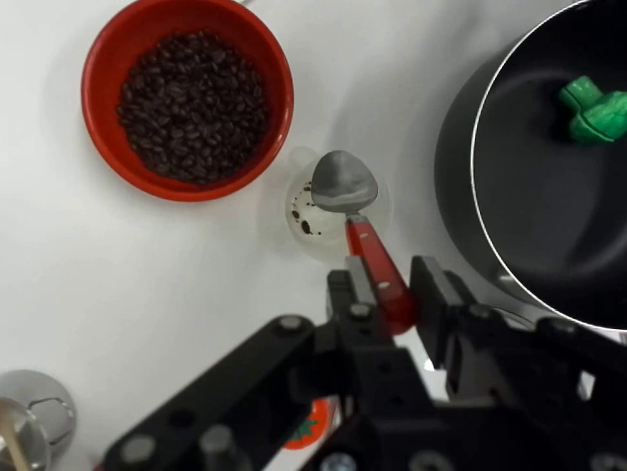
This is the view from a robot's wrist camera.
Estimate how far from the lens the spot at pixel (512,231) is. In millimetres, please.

About 454 millimetres

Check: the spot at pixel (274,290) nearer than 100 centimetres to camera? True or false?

True

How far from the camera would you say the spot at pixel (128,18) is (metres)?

About 0.360 metres

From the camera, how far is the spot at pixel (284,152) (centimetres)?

About 42.9 centimetres

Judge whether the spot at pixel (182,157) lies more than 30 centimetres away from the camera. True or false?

True

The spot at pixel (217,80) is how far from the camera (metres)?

About 0.406 metres

